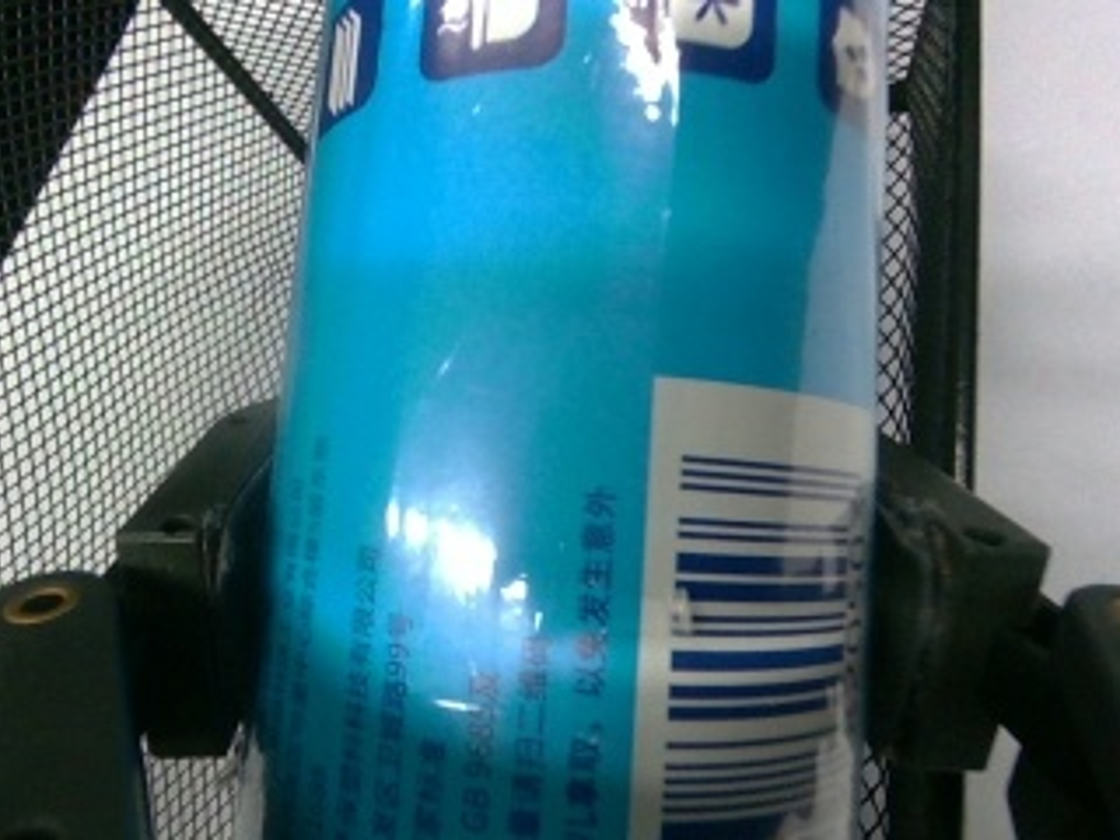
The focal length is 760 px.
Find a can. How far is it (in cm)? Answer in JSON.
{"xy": [561, 435], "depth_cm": 5.9}
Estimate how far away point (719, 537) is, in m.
0.060
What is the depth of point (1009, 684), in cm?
6.9
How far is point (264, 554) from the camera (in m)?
0.074
